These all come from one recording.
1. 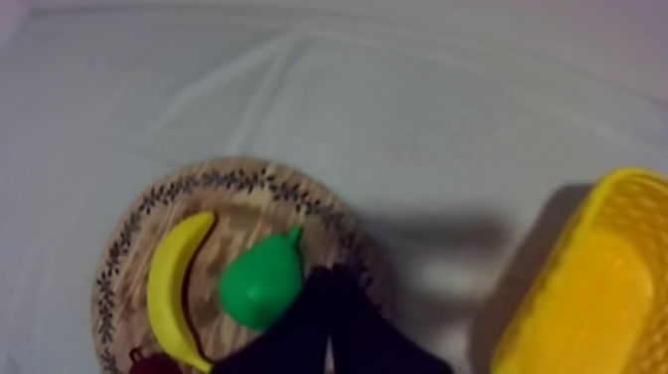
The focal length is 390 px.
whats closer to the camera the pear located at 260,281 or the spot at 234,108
The pear located at 260,281.
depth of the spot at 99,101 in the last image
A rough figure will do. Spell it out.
Forty-three centimetres.
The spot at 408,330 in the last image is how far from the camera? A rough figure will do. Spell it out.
Thirty centimetres.
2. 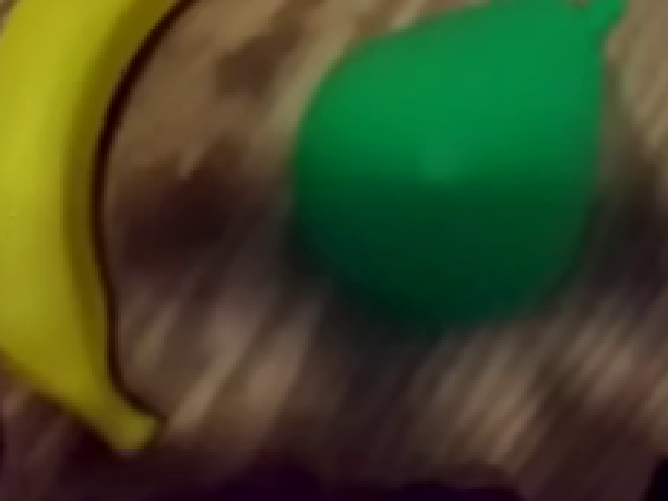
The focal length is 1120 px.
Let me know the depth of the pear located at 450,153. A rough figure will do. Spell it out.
Twenty-two centimetres.
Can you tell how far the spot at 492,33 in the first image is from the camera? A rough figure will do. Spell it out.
Thirty-nine centimetres.
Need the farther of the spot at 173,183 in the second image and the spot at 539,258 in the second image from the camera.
The spot at 173,183 in the second image.
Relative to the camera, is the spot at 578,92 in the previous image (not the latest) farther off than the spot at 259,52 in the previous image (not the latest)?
No.
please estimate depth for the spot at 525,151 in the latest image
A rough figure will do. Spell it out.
Twenty-three centimetres.
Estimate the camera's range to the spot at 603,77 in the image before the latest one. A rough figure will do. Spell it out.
Thirty-six centimetres.
